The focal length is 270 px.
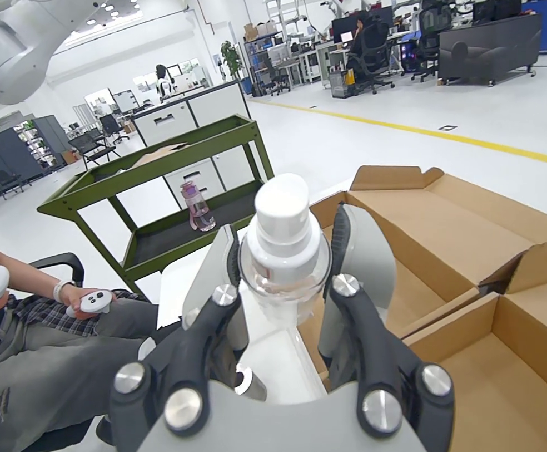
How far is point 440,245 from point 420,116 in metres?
2.830

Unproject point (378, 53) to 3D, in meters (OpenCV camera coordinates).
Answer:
(1.540, -2.566, 3.743)

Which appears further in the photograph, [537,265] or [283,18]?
[283,18]

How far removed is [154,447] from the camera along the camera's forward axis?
0.173ft

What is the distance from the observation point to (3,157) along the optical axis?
15.746 feet

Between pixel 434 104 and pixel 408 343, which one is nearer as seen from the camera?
pixel 408 343

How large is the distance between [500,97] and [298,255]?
3.489 m

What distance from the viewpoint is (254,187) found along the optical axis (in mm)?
1341

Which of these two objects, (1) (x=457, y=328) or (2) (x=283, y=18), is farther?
(2) (x=283, y=18)

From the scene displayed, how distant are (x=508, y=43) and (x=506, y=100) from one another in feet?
2.940

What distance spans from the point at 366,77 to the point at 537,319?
481.2 cm

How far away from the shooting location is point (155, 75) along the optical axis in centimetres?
625.9

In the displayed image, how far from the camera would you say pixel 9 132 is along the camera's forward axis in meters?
4.732

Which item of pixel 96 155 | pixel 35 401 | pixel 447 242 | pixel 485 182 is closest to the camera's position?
pixel 447 242

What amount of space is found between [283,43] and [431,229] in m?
6.532

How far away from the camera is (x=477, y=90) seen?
8.969 ft

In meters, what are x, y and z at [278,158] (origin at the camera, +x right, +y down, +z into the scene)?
(0.035, -0.699, 2.773)

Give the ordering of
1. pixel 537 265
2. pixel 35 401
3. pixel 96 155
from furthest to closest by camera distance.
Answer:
1. pixel 96 155
2. pixel 35 401
3. pixel 537 265

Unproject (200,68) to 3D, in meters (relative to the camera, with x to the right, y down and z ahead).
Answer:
(-1.794, -3.798, 6.433)

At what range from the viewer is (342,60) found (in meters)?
4.155

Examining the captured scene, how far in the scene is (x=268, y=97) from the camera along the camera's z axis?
20.133 feet

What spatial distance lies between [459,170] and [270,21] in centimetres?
590.8

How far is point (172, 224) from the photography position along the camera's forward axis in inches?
51.53
